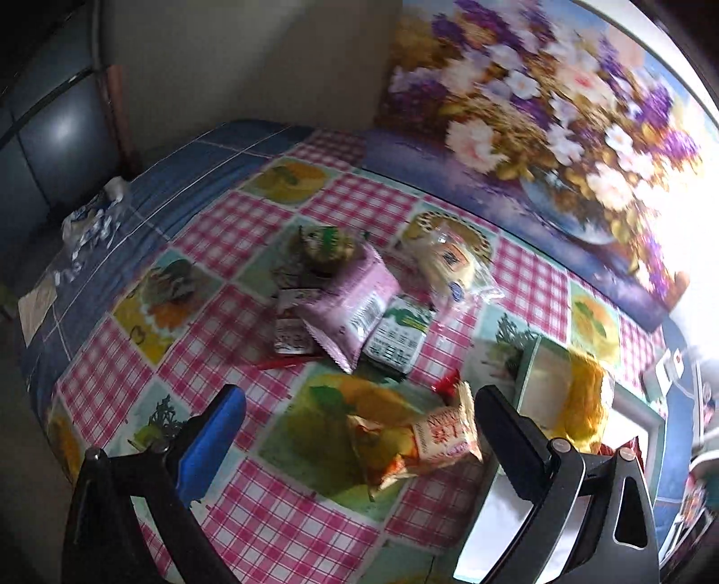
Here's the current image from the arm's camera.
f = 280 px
1. Could you check which is nearer to the camera, the pink packet located at 351,310 or the orange packet located at 418,443? Answer in a sentence.
Between the pink packet located at 351,310 and the orange packet located at 418,443, the one more in the foreground is the orange packet.
2. Of the spot at pixel 292,524 and the spot at pixel 358,205, which lies nearer to the camera? Answer in a sentence.
In the comparison between the spot at pixel 292,524 and the spot at pixel 358,205, the closer to the camera is the spot at pixel 292,524.
3. Depth comparison between the spot at pixel 279,139 and the spot at pixel 573,239: which is farther? Answer in a sentence.
Between the spot at pixel 573,239 and the spot at pixel 279,139, the one that lies farther from the camera is the spot at pixel 279,139.
4. How far away does the spot at pixel 277,270 sit from the point where this was shot? Answer in mm. Answer in a sentence.
In this image, the depth of the spot at pixel 277,270 is roughly 283 mm.
5. how far between the spot at pixel 277,270 and the pink packet located at 351,310
Answer in mm. Answer in a sentence.
The Euclidean distance from the spot at pixel 277,270 to the pink packet located at 351,310 measures 117 mm.
6. Relative to the camera, is the spot at pixel 573,171 nearer than the spot at pixel 365,432? Reply YES or NO.
NO
